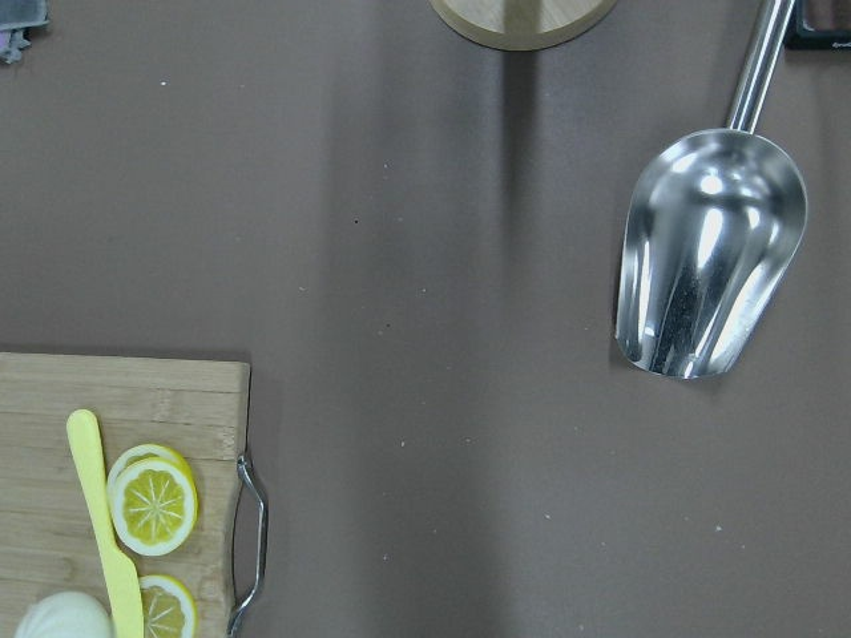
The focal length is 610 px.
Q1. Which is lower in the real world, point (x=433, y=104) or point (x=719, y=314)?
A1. It's point (x=433, y=104).

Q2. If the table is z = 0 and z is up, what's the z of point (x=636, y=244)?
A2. Its height is 1.0 inches.

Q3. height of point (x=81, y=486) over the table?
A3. It's 0.7 inches up.

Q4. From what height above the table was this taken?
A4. It's 16.0 inches up.

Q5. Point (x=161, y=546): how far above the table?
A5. It's 1.3 inches up.

